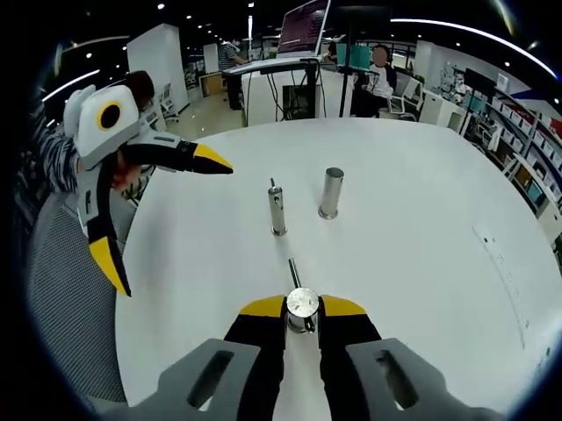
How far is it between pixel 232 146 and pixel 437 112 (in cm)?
331.2

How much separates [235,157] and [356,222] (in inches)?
9.80

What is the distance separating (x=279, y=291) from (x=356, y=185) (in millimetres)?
195

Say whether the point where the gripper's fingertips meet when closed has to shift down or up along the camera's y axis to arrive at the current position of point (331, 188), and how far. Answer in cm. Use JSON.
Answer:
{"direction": "up", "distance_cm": 9.0}

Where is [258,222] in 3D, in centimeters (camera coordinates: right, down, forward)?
(-4.2, 1.0, 23.0)

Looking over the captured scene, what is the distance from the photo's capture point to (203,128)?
2.297 meters

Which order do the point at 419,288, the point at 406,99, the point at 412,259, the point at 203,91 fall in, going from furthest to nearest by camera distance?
the point at 203,91 → the point at 406,99 → the point at 412,259 → the point at 419,288

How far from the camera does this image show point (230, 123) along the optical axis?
2.333 metres

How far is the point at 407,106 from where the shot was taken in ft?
7.978

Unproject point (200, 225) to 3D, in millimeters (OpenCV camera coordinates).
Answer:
(-122, 15, 226)

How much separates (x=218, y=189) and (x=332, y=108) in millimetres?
1917

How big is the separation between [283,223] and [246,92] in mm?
1796

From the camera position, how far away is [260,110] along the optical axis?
166.6cm

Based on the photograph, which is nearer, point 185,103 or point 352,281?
point 352,281

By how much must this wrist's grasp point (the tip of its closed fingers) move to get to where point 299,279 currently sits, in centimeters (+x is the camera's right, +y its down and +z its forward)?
(0.2, 0.3, 5.2)

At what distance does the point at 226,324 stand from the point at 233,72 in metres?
0.497

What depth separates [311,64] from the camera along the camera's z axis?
36.0 cm

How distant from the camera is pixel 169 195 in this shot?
270mm

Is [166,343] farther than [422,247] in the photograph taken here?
No

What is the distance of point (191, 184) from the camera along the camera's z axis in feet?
0.933

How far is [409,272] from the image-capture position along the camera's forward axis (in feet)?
0.581

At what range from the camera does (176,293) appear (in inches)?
6.40

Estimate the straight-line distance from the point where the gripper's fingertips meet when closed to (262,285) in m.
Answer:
0.061

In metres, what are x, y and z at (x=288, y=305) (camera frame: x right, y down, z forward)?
(-0.003, 0.055, 0.104)

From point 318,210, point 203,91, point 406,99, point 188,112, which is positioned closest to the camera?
point 318,210

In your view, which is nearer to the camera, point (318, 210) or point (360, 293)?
point (360, 293)

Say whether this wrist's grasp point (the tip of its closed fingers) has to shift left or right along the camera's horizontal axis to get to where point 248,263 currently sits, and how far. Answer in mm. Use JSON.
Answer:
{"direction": "left", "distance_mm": 52}
